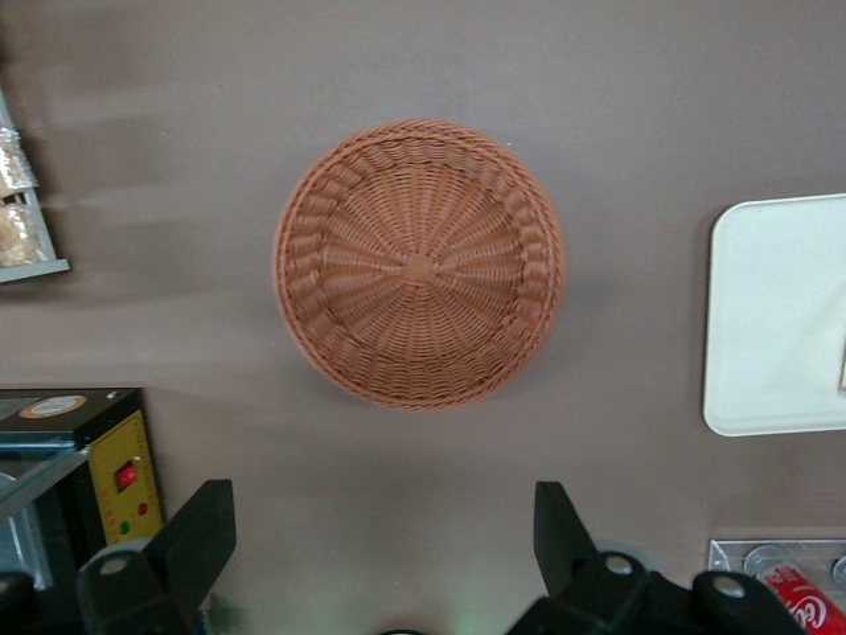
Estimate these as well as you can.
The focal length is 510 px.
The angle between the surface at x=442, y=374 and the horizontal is 44 deg.
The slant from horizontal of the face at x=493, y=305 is 1 deg.
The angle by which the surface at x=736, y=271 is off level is 1 deg.
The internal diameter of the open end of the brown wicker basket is 27.4 centimetres.
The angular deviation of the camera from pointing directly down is 14 deg.
